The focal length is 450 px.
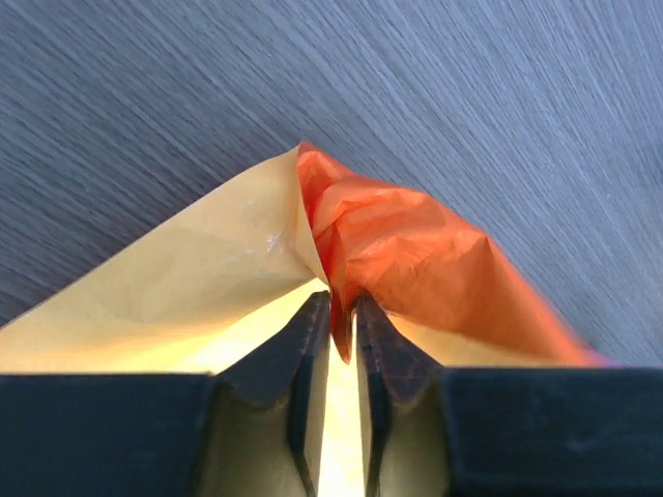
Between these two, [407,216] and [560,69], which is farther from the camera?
[560,69]

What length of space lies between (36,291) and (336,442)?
13.5 cm

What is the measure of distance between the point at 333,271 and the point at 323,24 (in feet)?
0.287

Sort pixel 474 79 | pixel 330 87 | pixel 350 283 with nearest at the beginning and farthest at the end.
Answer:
pixel 350 283 < pixel 330 87 < pixel 474 79

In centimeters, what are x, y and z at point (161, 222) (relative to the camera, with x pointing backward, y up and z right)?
(-15.0, 0.9, -5.6)

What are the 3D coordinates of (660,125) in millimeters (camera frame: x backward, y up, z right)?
(-263, 75, 201)

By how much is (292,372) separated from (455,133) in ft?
0.484

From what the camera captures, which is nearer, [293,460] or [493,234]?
[293,460]

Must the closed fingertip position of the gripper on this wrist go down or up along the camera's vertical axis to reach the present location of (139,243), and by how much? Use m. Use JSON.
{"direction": "up", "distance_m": 0.020}

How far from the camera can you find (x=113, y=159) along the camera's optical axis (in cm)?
13.9

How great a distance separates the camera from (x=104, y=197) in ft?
0.461

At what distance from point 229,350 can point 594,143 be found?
0.218 m

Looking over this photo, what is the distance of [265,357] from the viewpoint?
91 millimetres

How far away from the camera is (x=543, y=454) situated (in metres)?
0.030

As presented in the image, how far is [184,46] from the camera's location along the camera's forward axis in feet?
0.460

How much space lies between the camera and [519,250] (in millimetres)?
233

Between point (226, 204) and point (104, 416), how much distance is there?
0.361 ft

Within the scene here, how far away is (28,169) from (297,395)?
0.366 feet

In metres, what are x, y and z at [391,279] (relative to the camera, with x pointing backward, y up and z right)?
(-0.151, -0.010, 0.020)

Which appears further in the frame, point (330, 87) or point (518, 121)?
point (518, 121)

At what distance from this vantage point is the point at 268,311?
0.508 feet

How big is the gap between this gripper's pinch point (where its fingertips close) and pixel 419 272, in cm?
3.1

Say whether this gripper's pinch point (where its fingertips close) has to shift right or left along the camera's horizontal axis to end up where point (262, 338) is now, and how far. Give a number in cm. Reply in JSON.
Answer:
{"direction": "left", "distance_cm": 2.6}

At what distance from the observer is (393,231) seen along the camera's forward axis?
0.148m

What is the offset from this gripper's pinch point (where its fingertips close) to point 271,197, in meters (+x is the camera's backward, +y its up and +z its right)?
(0.010, 0.035, -0.021)

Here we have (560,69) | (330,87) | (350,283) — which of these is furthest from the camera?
(560,69)

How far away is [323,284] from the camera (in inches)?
6.04
